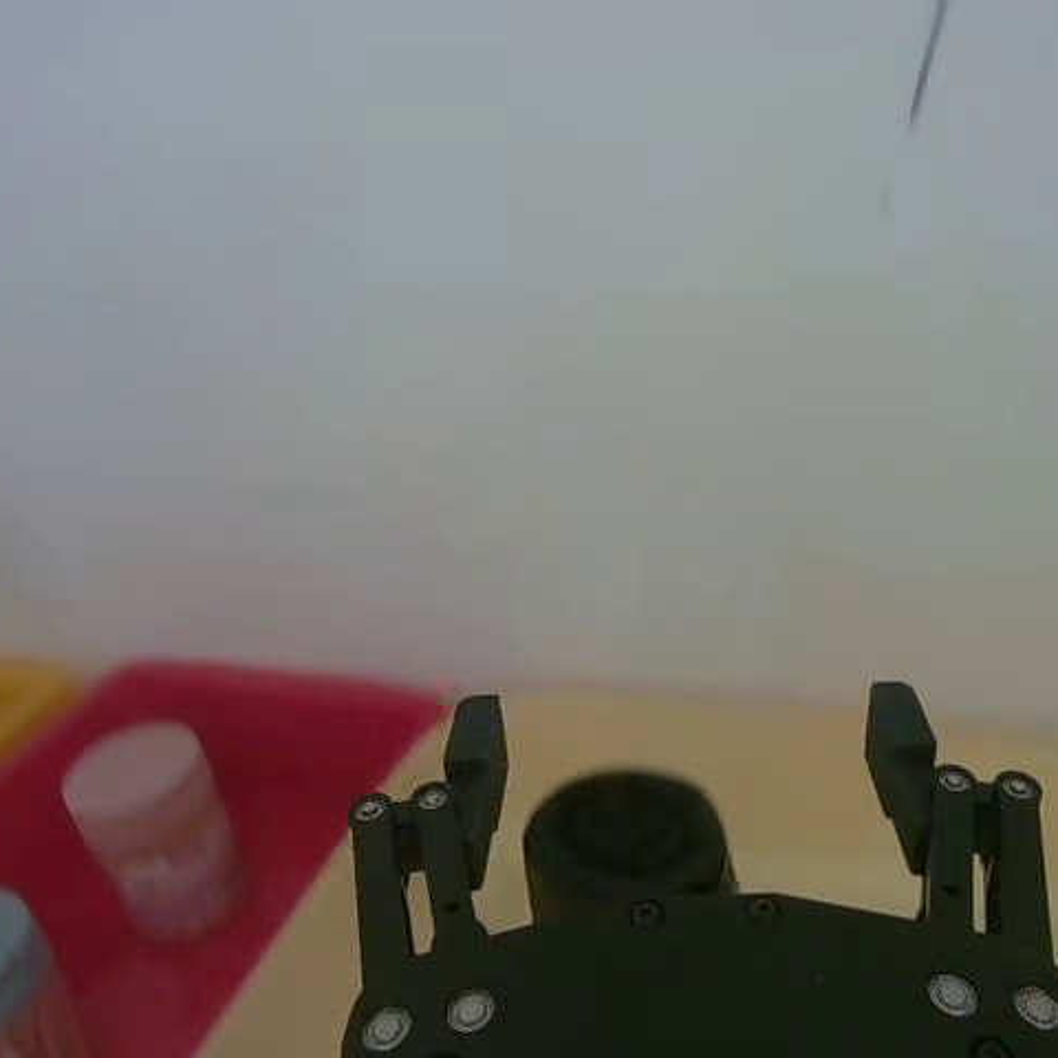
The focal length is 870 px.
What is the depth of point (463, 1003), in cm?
10.1
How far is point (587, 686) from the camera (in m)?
0.409
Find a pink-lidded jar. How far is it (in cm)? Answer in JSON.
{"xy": [142, 794], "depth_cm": 33.2}
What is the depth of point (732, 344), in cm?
30.9
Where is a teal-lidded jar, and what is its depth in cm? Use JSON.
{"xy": [9, 1008], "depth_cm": 27.0}
